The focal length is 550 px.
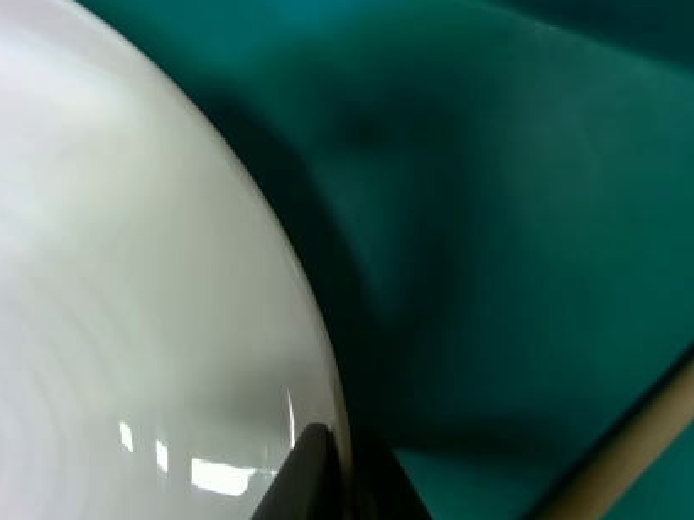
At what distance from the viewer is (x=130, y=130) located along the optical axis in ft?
0.322

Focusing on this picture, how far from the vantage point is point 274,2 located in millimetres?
92

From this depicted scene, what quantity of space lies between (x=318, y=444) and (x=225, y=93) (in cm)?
6.1

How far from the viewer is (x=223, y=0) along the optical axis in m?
0.093

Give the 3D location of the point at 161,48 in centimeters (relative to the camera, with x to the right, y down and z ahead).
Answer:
(-3.3, -3.8, 9.6)

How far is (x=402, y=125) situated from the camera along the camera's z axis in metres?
0.093

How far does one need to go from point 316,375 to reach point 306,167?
0.037m

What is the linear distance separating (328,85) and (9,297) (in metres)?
0.074

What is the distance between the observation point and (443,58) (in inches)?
3.57

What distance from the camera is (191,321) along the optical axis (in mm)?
101

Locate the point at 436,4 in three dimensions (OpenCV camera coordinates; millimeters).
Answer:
(15, -42, 89)

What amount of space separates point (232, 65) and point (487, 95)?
4.4 cm

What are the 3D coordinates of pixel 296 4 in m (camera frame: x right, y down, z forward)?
(-0.009, -0.043, 0.092)

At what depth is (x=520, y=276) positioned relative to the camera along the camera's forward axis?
0.313 ft

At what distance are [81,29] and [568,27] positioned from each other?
0.083 metres

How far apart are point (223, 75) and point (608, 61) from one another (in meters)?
0.064

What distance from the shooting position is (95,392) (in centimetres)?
10.6

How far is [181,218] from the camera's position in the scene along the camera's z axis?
99mm
